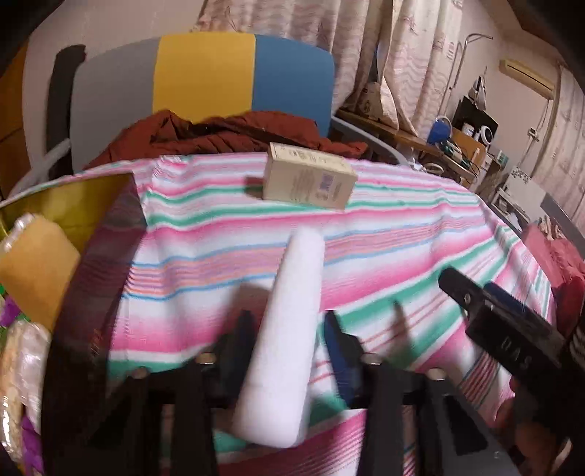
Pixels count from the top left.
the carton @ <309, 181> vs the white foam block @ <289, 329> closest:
the white foam block
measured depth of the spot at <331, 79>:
29.7 in
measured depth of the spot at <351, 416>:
3.8 in
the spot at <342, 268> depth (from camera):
7.1 in
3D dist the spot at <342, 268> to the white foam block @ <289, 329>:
4.4 in
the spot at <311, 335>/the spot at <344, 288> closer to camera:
the spot at <311, 335>
